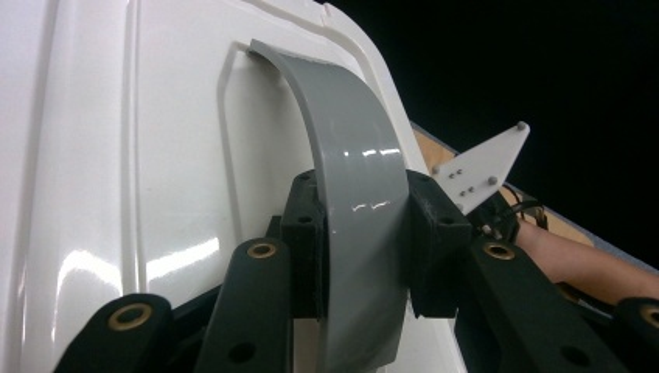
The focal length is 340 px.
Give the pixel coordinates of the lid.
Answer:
(140, 156)

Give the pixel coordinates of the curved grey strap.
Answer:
(361, 193)

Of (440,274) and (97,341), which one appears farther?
(440,274)

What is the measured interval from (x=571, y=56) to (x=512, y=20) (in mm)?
119

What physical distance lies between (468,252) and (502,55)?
0.657m

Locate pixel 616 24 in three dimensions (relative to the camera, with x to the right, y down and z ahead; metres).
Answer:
(0.459, -0.261, 0.538)

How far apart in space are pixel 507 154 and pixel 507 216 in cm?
5.2

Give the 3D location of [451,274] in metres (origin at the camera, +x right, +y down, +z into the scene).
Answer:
(0.029, 0.021, 0.079)

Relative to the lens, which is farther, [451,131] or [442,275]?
[451,131]

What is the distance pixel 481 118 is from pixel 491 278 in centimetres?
69.4

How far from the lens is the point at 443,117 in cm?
70.1

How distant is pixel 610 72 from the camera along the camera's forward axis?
0.572 metres

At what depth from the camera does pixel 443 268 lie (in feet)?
0.257

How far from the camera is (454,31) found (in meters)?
0.615

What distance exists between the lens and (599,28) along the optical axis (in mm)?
547

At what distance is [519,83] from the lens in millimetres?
624

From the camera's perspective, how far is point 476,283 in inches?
2.56

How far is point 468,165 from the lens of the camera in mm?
281
